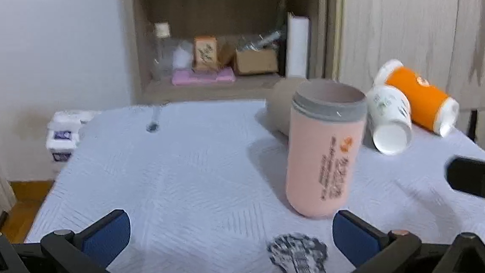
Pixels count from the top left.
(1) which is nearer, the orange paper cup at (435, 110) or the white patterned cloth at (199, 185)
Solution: the white patterned cloth
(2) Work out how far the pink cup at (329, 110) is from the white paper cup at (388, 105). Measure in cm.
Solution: 20.3cm
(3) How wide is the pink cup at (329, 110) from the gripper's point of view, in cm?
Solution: 5.6cm
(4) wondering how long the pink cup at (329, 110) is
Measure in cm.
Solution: 12.1cm
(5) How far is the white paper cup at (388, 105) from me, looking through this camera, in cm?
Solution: 37.4cm
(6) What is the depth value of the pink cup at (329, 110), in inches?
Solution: 8.8in
